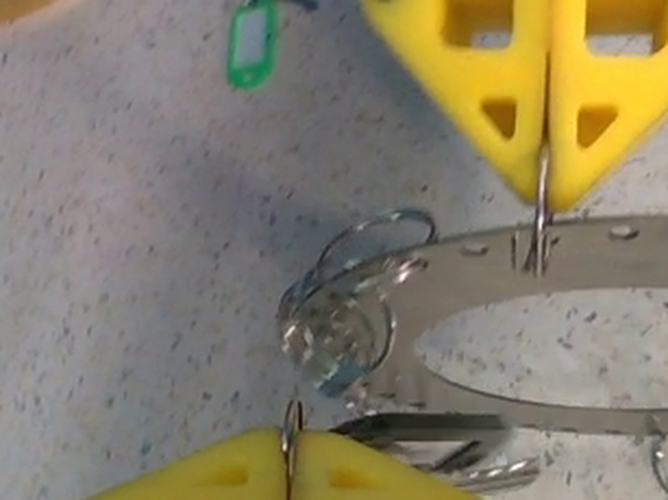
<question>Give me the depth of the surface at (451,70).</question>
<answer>About 113 mm</answer>
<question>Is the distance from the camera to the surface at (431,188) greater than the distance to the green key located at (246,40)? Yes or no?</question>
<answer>No</answer>
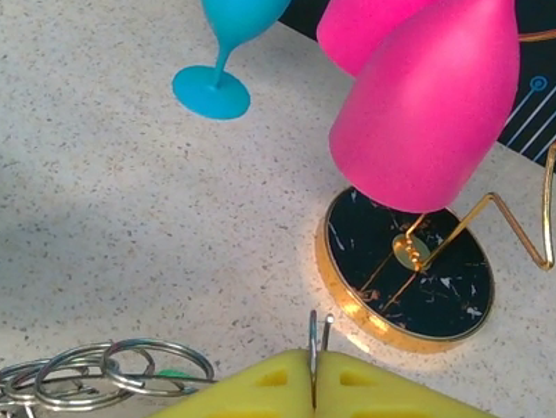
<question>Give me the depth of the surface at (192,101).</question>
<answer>About 495 mm</answer>
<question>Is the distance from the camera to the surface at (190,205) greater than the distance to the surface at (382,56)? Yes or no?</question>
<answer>Yes</answer>
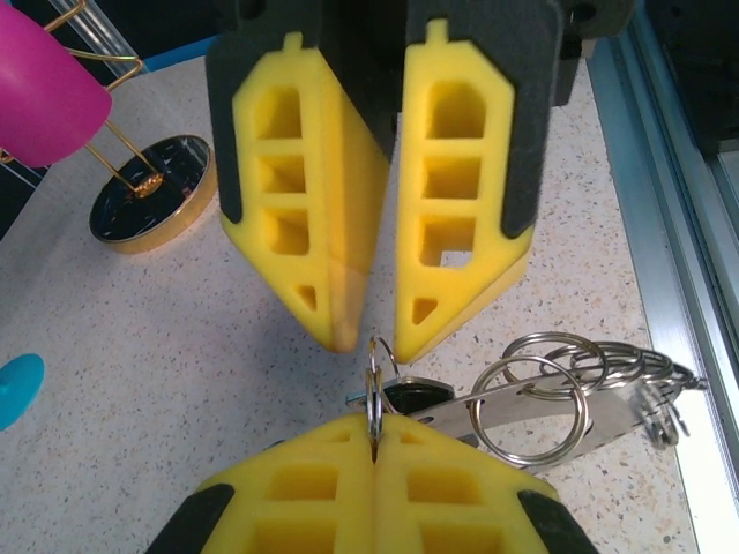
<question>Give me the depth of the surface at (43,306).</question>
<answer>About 469 mm</answer>
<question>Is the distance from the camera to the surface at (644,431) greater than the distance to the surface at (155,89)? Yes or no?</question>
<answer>No</answer>
